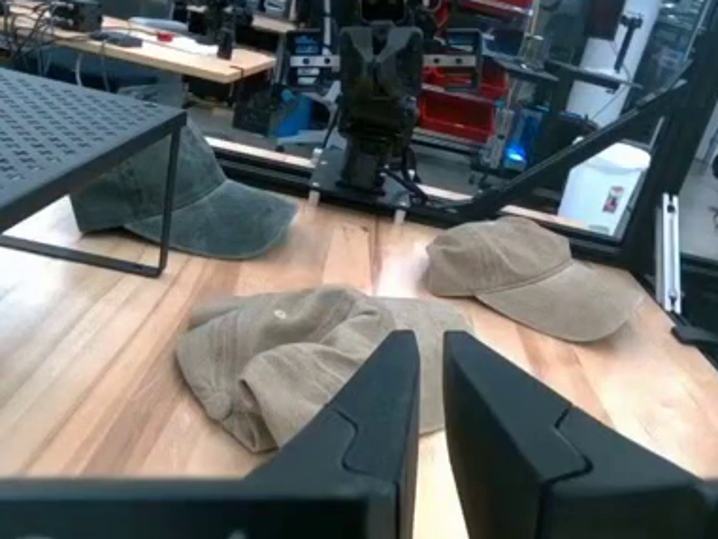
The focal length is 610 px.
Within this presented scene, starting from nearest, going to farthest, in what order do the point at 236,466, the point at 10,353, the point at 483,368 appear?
the point at 483,368, the point at 236,466, the point at 10,353

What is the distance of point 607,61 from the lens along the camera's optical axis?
406.2 cm

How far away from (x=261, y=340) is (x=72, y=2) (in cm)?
202.2

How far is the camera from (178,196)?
1.844 feet

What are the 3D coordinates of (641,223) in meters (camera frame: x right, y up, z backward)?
(0.353, 0.058, -0.748)

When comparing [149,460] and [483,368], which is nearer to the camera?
[483,368]

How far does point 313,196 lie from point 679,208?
44.6cm

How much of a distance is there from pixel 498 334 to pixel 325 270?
16.9cm

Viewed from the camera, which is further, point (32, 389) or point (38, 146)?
point (32, 389)

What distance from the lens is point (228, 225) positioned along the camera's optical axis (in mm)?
588

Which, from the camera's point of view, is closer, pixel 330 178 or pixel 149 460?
pixel 149 460

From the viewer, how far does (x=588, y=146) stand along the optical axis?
72.3cm

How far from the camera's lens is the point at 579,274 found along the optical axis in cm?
58.4

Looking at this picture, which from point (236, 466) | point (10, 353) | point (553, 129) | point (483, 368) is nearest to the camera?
point (483, 368)

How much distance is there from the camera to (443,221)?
76.7 cm

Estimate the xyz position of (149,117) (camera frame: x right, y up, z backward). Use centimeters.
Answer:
(-13.7, 10.0, -40.2)

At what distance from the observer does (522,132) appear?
446.5cm

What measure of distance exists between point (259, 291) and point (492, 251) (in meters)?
0.226

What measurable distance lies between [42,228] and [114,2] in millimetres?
2847

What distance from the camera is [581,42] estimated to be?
4.085m

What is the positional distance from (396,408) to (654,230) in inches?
30.04

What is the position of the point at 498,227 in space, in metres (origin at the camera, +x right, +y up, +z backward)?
(0.141, 0.043, -0.610)

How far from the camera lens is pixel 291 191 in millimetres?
758
